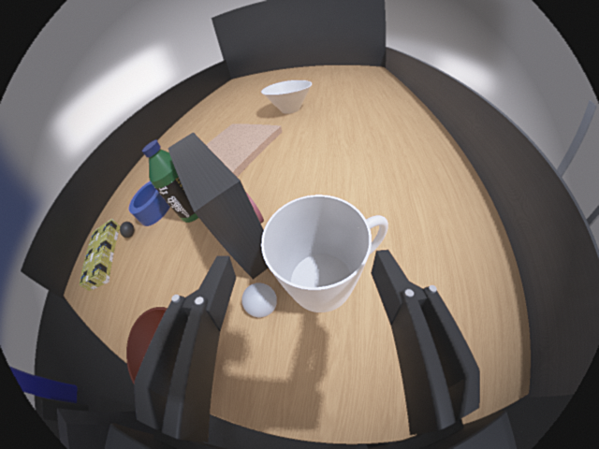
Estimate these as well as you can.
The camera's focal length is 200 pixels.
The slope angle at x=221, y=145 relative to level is 0°.
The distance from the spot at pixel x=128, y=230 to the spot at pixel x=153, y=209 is 0.089 m.
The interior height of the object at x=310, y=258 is 0.110 m.
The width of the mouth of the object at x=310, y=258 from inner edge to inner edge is 0.087 m.
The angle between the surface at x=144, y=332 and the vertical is 29°.
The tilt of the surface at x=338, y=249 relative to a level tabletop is 87°.
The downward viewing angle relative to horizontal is 54°.
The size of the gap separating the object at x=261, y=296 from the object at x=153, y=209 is 0.292 m.
